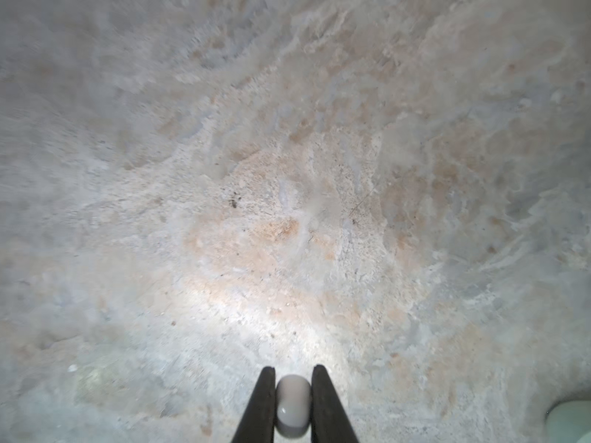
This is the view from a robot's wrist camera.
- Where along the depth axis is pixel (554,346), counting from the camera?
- 166 millimeters
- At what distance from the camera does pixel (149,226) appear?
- 196 millimeters
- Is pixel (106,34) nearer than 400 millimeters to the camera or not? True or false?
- True
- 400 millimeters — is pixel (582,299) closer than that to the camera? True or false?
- True
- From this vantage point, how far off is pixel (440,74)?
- 163 millimeters
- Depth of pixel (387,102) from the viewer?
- 167 millimeters
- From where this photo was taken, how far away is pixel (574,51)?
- 154 millimeters
